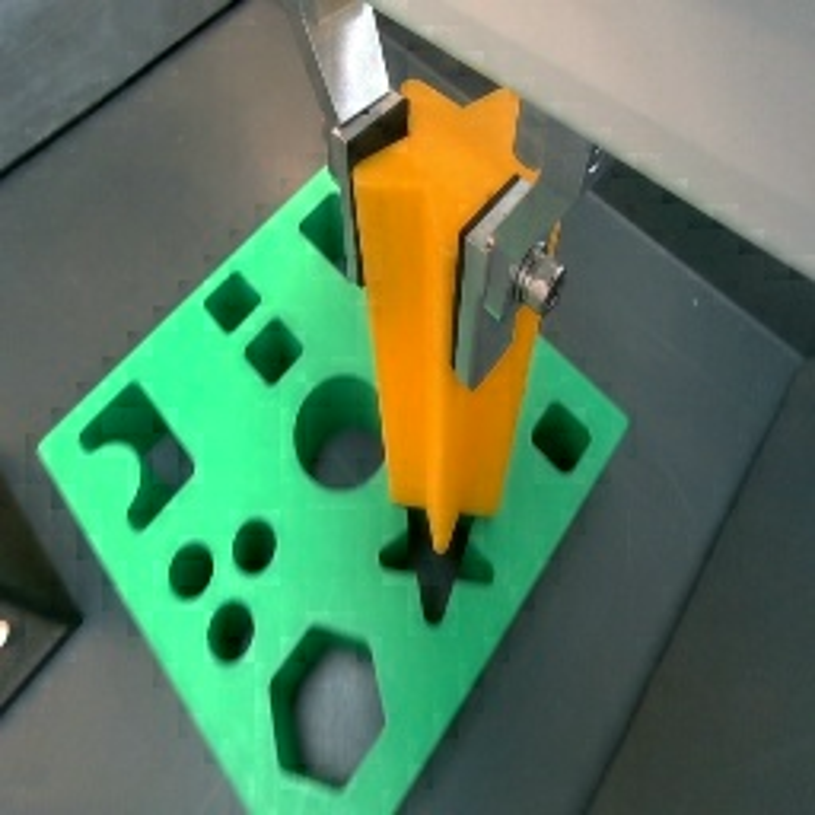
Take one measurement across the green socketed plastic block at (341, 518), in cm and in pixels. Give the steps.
Actual size ≈ 22.4 cm
Edges: (155, 332), (486, 663)
Size in pixels = √((486 − 155)² + (663 − 332)²) = 468 px
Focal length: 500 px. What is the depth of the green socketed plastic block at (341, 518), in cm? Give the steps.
Depth = focal length × actual size ÷ size in pixels = 500 × 22.4 ÷ 468 = 23.9 cm
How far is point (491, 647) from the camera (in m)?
0.224
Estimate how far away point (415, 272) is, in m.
0.135
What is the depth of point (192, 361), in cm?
27.9
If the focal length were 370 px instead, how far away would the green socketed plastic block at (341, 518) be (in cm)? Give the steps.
Depth = focal length × actual size ÷ size in pixels = 370 × 22.4 ÷ 468 = 17.7 cm
